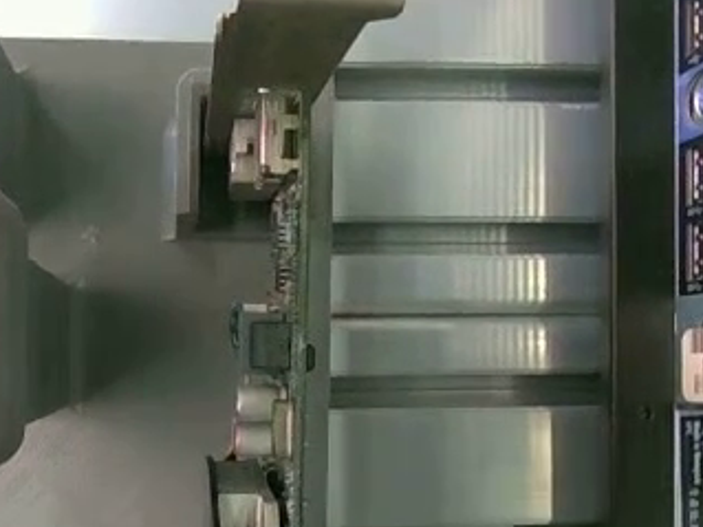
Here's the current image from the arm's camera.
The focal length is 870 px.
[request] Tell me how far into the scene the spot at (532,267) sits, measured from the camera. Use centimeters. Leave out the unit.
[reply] 23.9
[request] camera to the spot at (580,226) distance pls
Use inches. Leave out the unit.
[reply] 9.5
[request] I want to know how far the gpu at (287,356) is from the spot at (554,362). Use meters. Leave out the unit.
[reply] 0.113
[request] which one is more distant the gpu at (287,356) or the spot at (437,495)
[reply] spot at (437,495)
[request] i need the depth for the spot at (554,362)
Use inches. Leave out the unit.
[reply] 9.3
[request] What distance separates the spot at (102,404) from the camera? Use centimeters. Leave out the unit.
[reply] 20.9
